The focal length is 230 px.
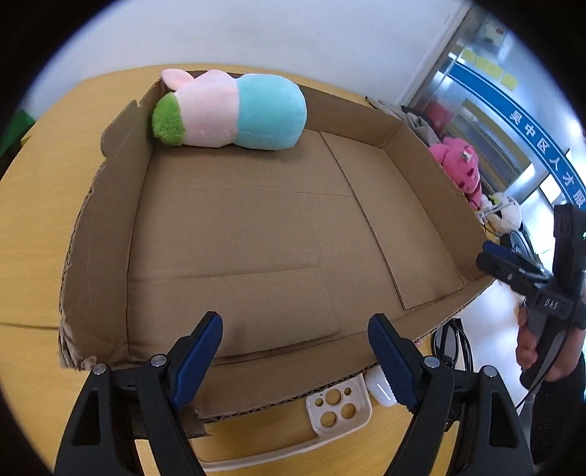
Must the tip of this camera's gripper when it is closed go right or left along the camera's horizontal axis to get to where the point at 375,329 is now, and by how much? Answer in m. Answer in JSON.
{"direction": "right", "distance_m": 0.040}

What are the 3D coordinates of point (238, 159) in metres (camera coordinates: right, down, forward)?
(-0.065, -0.111, 0.243)

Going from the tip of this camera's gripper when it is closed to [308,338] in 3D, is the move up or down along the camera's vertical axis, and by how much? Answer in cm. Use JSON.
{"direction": "down", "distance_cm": 3.2}

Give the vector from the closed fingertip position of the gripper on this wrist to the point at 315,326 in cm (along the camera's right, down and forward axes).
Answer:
(1.7, 2.4, 4.7)

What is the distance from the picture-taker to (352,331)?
18.7 cm

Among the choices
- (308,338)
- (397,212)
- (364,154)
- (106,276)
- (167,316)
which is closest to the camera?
(106,276)

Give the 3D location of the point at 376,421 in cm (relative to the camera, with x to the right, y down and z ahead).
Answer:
(7.3, 15.1, 15.2)

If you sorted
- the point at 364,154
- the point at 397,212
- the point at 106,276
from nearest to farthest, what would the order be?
the point at 106,276 < the point at 397,212 < the point at 364,154

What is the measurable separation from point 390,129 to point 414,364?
1.400 feet

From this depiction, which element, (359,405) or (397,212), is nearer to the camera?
(359,405)

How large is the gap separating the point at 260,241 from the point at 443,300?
0.766 ft

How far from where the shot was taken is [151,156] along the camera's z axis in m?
0.198

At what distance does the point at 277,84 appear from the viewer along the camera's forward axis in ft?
0.615

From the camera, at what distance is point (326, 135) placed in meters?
0.345

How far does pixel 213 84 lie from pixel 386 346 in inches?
9.79

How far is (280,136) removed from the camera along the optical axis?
22.4 centimetres

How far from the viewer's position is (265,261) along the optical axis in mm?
191

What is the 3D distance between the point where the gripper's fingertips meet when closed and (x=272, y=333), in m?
0.044

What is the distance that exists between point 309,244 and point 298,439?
0.571 feet

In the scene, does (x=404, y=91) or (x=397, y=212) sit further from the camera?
(x=404, y=91)

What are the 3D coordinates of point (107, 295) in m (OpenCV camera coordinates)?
(-0.117, 0.026, 0.103)

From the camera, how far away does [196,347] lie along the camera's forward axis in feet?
0.268

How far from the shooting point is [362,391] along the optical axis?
15.9 centimetres

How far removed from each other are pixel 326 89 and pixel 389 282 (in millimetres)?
660

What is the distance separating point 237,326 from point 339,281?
10.3cm

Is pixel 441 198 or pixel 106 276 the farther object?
pixel 441 198

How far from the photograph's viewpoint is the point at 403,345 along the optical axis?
85 millimetres
